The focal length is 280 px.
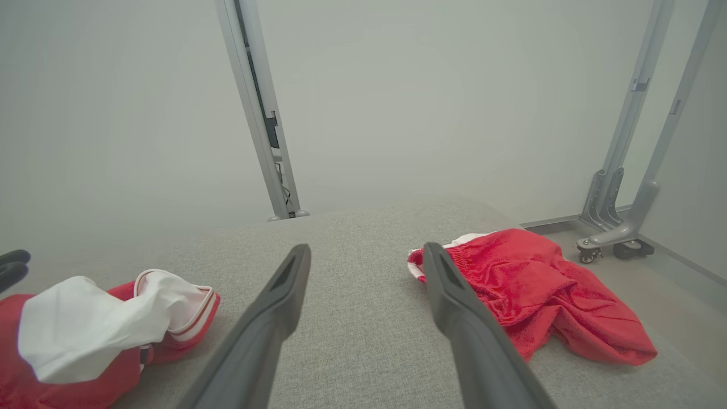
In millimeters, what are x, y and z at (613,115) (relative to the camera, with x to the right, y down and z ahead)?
(719, -323, 777)

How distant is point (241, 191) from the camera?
0.718m

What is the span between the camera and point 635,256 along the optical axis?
827 millimetres

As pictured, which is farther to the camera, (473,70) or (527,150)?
(527,150)

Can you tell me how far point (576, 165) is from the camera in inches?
33.13

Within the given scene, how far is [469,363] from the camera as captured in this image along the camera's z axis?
0.216 feet

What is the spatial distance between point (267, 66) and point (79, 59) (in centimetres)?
36.3

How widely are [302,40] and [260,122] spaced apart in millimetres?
200

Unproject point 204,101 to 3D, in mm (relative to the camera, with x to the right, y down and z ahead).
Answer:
(-345, -276, 607)

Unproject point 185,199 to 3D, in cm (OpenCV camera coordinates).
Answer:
(-44.5, -7.0, 70.0)

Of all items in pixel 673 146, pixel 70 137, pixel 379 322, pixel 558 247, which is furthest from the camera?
pixel 673 146

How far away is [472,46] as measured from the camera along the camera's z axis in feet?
2.112

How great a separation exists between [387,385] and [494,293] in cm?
10.8

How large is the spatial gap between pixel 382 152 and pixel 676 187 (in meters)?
0.754

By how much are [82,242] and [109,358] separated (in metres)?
0.787

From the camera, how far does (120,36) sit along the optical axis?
0.522 meters

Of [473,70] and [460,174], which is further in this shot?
[460,174]

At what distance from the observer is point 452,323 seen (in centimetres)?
7.8

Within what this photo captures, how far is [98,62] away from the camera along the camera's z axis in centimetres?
53.5

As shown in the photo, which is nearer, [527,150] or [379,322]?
[379,322]

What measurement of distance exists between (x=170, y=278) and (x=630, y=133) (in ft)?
3.749

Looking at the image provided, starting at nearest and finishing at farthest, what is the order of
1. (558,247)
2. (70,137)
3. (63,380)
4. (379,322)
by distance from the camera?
(63,380)
(379,322)
(558,247)
(70,137)

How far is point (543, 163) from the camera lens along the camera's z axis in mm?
824
